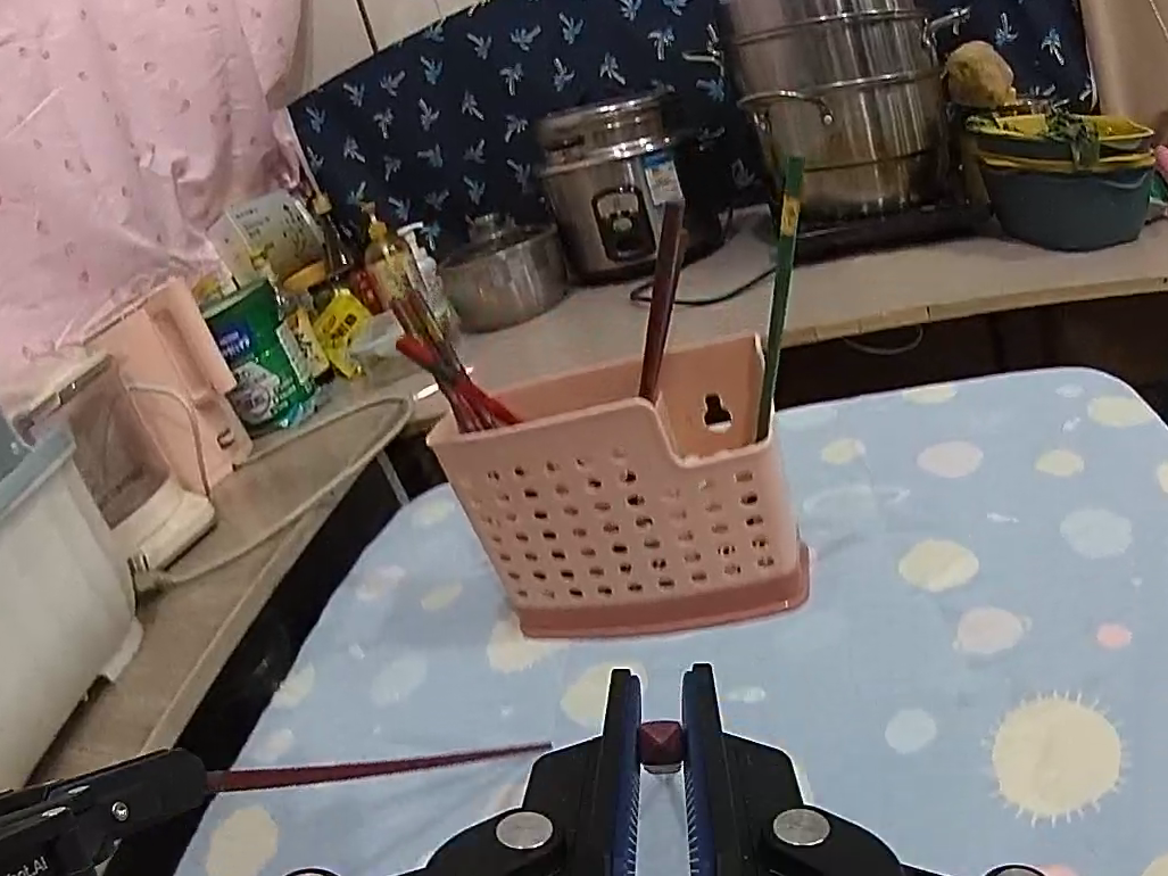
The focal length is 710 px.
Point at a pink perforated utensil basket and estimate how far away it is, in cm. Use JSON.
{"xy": [618, 517], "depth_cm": 37.7}
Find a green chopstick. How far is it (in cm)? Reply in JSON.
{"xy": [776, 321], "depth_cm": 35.5}
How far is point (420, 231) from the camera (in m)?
1.252
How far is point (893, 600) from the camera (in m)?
0.378
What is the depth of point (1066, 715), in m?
0.280
